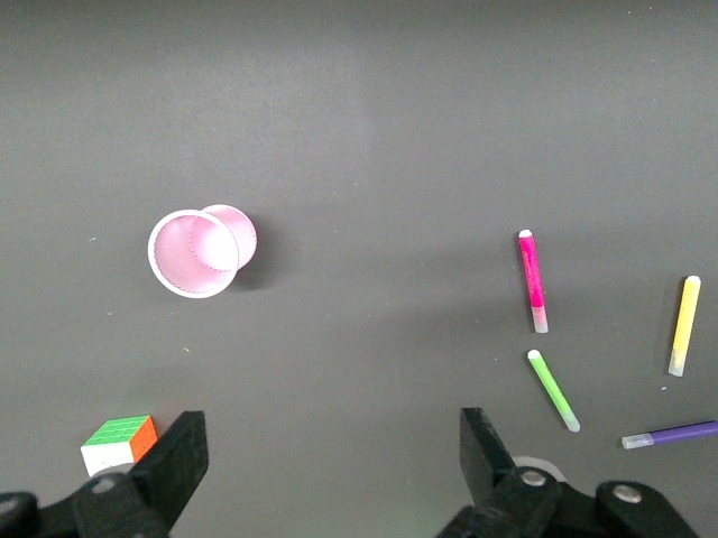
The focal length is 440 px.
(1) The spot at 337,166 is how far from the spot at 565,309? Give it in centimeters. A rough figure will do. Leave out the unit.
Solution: 33
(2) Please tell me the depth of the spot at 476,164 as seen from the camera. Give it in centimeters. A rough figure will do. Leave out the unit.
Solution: 50
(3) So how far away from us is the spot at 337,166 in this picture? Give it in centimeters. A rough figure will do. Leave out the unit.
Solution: 50
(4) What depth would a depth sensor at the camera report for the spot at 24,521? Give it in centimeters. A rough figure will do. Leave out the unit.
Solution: 9
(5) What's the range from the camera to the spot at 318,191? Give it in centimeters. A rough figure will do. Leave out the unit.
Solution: 51
